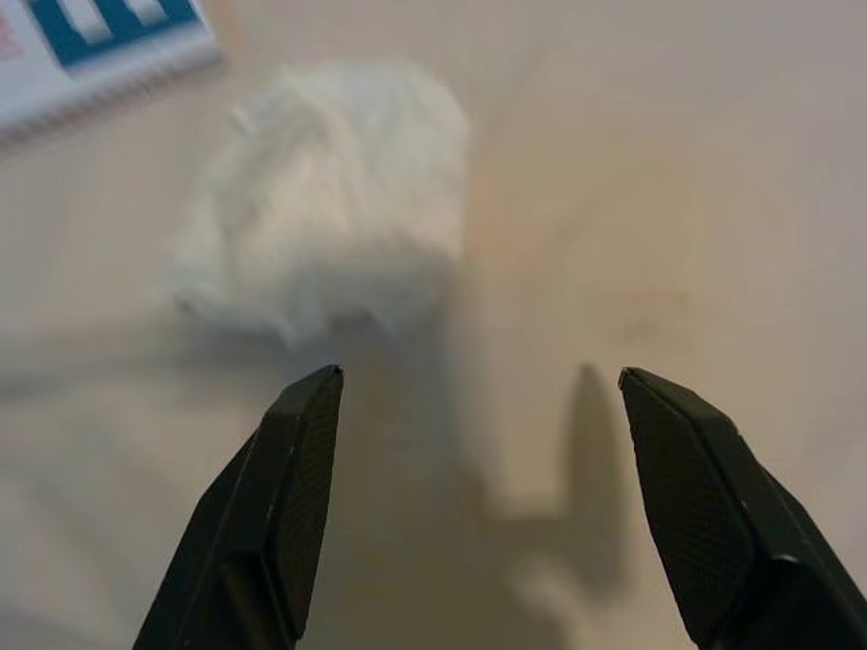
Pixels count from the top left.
Q: how wide would u say the tissue is
Measure in centimetres. No need to be exact.
A: The width of the tissue is 6 cm.
Q: How far from the camera would you say the tissue is (centimetres)? No need to be exact.
A: The distance from the camera to the tissue is 13 cm.
